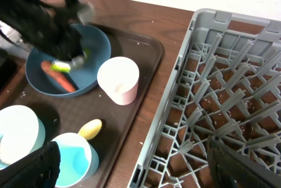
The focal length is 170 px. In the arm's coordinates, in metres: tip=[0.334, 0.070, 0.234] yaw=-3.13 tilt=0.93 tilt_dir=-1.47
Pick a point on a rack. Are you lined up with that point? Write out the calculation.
Rack: at (236, 78)
Going straight down, the gripper lands at: (143, 172)
Offset right in the image ≈ 0.180 m
Offset up in the image ≈ 0.164 m
Image right, in the arm's axes = (cos(yaw), sin(yaw)) = (cos(-3.13), sin(-3.13)) = (-1.000, -0.012)
Image up, in the arm's axes = (-sin(yaw), cos(yaw)) = (0.012, -1.000)
Move = offset right × image right + offset up × image up = 0.180 × (-1.000, -0.012) + 0.164 × (0.012, -1.000) = (-0.178, -0.166) m
New position = tip + move = (0.334, 0.070) + (-0.178, -0.166) = (0.156, -0.096) m
Distance to move = √((-0.178)² + (-0.166)²) = 0.243 m
Lined up (within 0.02 m)? 0.243 ≥ 0.02, so no
